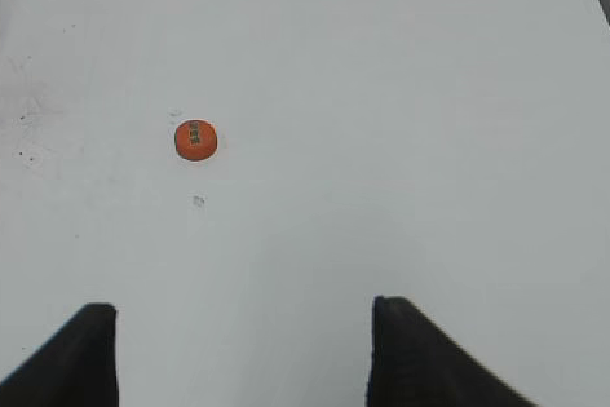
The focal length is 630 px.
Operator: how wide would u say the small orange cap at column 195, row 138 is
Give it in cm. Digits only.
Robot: 2.8
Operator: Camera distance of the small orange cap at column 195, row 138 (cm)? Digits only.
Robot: 43.6
